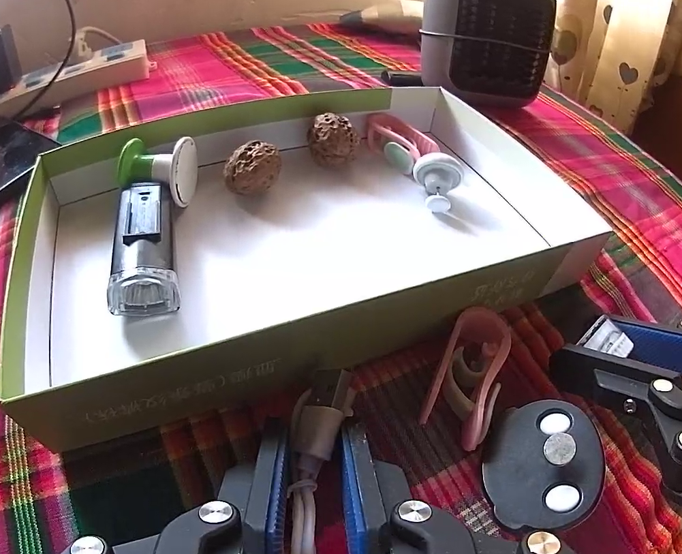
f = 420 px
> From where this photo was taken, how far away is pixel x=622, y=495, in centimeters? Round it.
about 11cm
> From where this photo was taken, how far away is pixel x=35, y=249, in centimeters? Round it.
about 14cm
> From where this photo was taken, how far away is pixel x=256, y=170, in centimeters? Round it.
about 19cm
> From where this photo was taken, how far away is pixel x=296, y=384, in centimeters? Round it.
about 14cm
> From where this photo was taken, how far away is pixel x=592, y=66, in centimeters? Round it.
about 71cm
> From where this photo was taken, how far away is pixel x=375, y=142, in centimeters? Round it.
about 24cm
